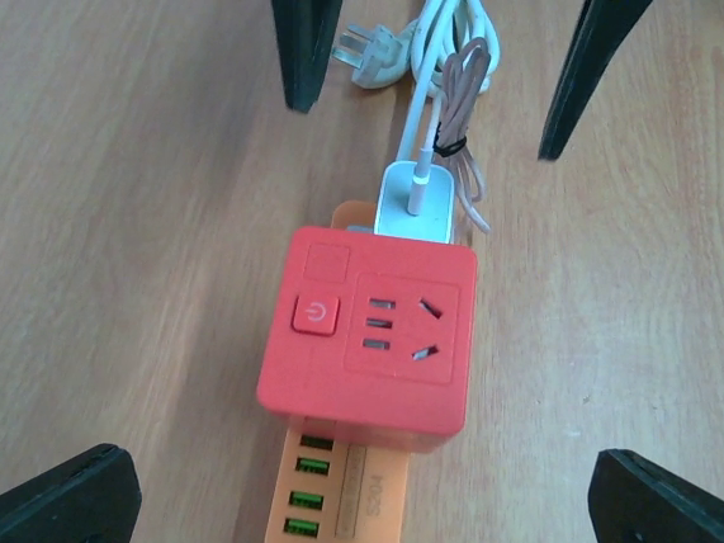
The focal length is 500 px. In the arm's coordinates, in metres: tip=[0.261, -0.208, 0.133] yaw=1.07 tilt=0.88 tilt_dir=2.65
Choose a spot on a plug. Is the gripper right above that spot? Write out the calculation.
Plug: at (378, 53)
Going straight down, the gripper lands at: (367, 501)
Error right in the picture ≈ 0.004 m
Error up in the picture ≈ 0.235 m
Picture right, in the arm's axes = (cos(yaw), sin(yaw)) = (cos(1.07), sin(1.07)) = (0.480, 0.877)
Picture up, in the arm's axes = (-sin(yaw), cos(yaw)) = (-0.877, 0.480)
Move = error right × picture right + error up × picture up = 0.004 × (0.480, 0.877) + 0.235 × (-0.877, 0.480) = (-0.204, 0.116) m
New position = tip + move = (0.261, -0.208) + (-0.204, 0.116) = (0.057, -0.092) m
Distance to move = √((-0.204)² + 0.116²) = 0.235 m
Lined up (within 0.02 m)? 0.235 ≥ 0.02, so no
